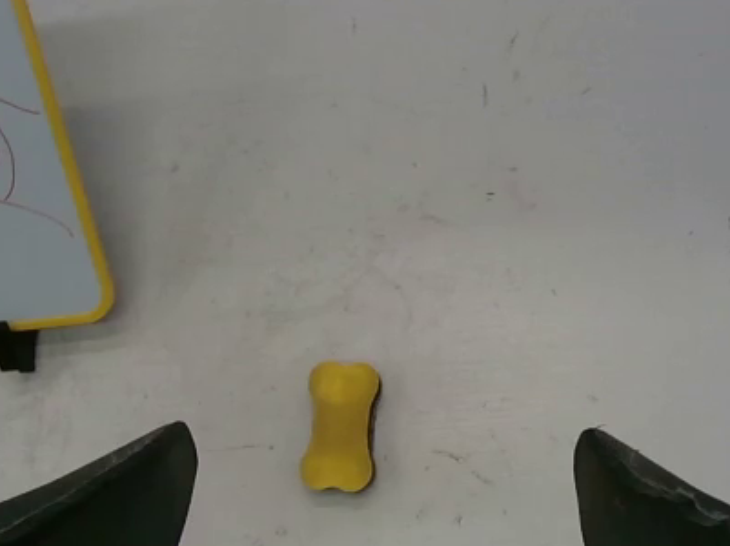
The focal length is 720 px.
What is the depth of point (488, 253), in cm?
43.1
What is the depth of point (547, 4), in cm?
46.6
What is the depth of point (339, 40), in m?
0.47
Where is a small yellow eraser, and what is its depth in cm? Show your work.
Position in the image: (341, 426)
Edge pixels: (335, 488), (346, 363)
Size in pixels = sqrt((346 - 335)^2 + (488 - 363)^2) = 125 px
True size: about 7.0 cm
Depth = focal length * true size / size in pixels = 720 * 7.0 / 125 = 40.3 cm
